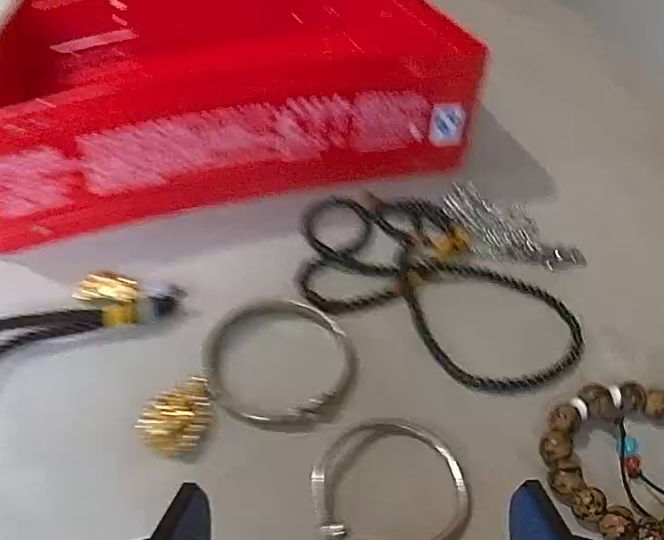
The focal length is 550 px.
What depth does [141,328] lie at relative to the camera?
0.191m

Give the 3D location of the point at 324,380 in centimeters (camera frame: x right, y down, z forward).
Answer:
(-0.3, 3.7, 18.0)

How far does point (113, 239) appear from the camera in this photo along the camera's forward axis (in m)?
0.226

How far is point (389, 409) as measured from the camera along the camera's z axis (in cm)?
17.3

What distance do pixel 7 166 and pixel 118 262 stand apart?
64 millimetres

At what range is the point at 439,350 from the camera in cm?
18.8

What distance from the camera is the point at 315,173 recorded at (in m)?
0.252

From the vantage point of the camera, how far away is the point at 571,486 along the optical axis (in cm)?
14.6

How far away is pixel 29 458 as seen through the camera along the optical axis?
14.9 centimetres

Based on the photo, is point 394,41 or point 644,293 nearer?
point 644,293

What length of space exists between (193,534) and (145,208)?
16.4cm

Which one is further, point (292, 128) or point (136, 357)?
point (292, 128)

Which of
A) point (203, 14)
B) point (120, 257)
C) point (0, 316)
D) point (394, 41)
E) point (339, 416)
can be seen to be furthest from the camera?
point (203, 14)

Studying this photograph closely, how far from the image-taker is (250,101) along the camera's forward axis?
0.709ft

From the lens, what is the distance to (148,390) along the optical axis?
172 millimetres

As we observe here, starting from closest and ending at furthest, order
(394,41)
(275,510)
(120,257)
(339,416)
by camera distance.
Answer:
(275,510)
(339,416)
(120,257)
(394,41)

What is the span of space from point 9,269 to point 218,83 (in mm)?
119

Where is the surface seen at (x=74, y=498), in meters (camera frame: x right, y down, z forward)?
(-0.079, 0.066, 0.142)

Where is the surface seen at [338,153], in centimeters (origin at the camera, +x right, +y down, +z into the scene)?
(0.3, -5.4, 24.9)

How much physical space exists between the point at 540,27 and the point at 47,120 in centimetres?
50.2

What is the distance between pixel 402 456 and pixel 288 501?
0.125 feet

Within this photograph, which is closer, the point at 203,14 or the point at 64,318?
the point at 64,318

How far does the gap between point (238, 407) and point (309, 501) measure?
0.038m
